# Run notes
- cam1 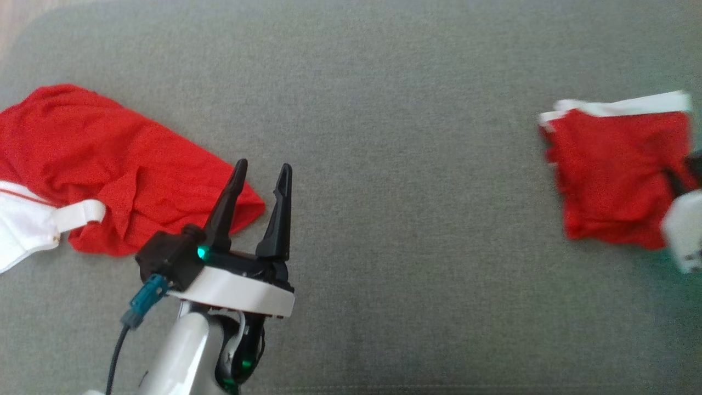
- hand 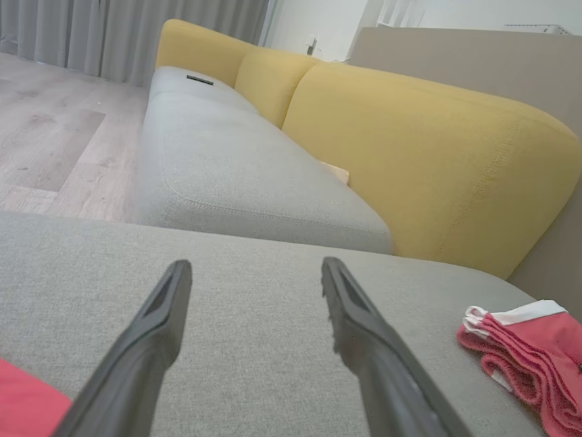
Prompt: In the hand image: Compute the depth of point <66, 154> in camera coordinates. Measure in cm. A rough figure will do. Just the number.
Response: 133

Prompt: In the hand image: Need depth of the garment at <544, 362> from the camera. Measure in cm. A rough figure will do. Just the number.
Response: 31

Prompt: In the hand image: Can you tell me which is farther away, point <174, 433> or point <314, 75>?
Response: point <314, 75>

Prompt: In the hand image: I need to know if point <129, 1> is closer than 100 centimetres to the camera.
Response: nope

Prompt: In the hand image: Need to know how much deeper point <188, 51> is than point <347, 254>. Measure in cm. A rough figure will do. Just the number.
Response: 204

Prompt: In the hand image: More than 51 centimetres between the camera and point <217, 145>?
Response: yep

